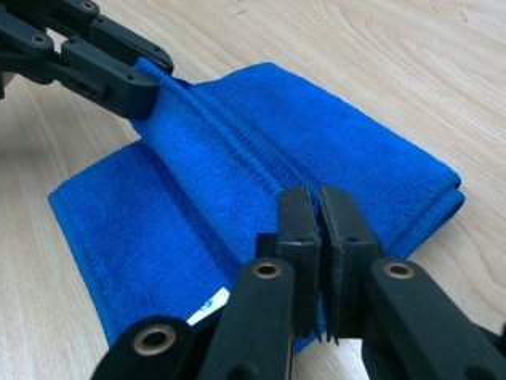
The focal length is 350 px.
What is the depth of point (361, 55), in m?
0.251
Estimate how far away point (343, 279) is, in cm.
7.5
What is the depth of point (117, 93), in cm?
15.3
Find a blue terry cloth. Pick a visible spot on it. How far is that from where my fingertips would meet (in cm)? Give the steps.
Where the fingertips would meet: at (308, 212), depth ≈ 11.2 cm
Blue terry cloth: at (165, 210), depth ≈ 17.1 cm
Forward = object depth − fingertip depth = 17.1 − 11.2 = 5.9 cm
Right of the fingertips ≈ -6.6 cm
Down from the fingertips ≈ 0.3 cm
Straight-line distance = √(forward² + right² + down²) = √(5.9² + (-6.6)² + 0.3²) = 8.9 cm
